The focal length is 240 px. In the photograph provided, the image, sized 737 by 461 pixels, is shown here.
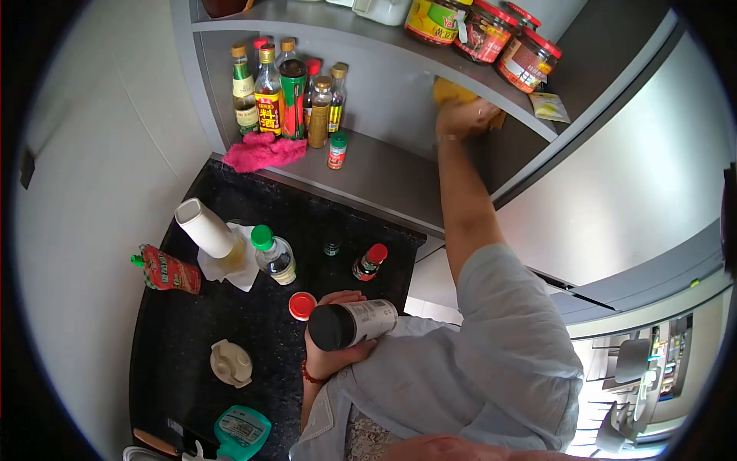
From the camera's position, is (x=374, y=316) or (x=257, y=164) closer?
(x=374, y=316)

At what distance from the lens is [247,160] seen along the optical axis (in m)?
0.494

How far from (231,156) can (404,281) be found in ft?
1.754

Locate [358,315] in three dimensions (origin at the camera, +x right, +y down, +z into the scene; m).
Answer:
(-0.023, 0.108, 0.262)

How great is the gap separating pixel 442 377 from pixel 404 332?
222mm

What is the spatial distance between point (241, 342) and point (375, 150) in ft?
1.912

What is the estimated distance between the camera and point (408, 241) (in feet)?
1.837

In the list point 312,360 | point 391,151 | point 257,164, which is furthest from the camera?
point 391,151

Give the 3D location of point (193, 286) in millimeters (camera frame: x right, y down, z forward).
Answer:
(-417, 143, 397)

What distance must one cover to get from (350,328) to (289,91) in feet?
1.359

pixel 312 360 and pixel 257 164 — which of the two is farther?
pixel 257 164

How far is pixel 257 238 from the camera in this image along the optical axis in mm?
286

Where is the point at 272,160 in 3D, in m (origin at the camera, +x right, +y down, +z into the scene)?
(-0.242, -0.142, 0.491)

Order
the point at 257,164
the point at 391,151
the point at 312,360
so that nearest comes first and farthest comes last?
the point at 312,360 < the point at 257,164 < the point at 391,151

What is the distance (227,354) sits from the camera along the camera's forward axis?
1.082 ft

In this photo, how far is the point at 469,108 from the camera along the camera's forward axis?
418mm

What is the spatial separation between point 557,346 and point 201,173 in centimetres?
73.6

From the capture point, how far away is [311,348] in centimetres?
28.1

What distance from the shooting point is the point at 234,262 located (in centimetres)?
46.3

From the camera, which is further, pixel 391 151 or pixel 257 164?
pixel 391 151

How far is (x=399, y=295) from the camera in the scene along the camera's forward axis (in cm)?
55.4

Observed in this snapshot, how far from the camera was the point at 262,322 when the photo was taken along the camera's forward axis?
448mm

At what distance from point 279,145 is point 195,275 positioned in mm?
366
